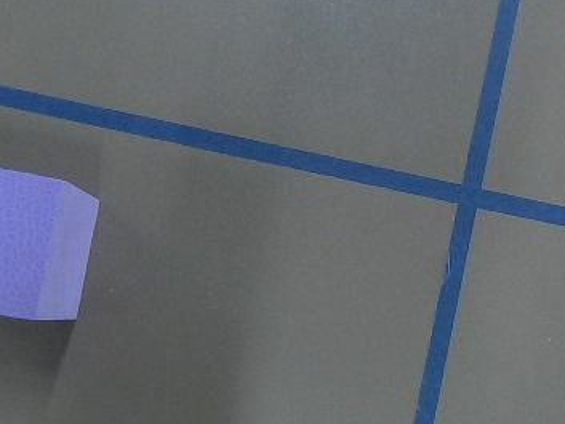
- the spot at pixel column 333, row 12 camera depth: 387 mm.
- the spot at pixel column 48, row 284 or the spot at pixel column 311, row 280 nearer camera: The spot at pixel column 48, row 284.
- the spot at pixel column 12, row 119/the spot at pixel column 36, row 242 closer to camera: The spot at pixel column 36, row 242.
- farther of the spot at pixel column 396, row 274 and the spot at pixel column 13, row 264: The spot at pixel column 396, row 274.
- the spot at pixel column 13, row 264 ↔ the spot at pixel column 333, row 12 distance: 202 mm.
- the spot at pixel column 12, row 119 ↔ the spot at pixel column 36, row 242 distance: 95 mm.
